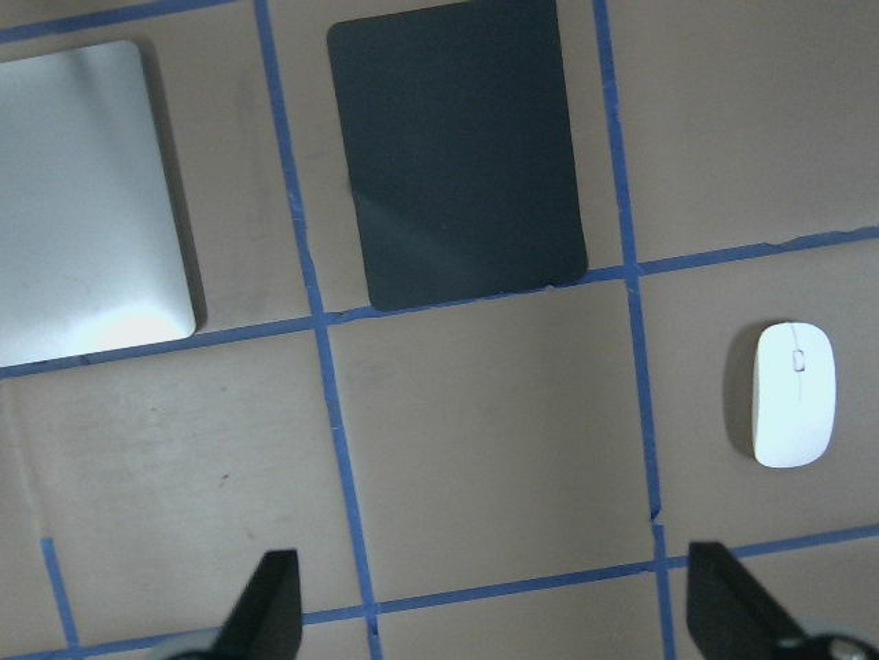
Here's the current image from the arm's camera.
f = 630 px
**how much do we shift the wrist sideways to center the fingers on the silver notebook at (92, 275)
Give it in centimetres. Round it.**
27 cm to the left.

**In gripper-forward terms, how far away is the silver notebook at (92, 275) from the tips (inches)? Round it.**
12 in.

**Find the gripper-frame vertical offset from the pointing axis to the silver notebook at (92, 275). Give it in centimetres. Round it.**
7 cm up.

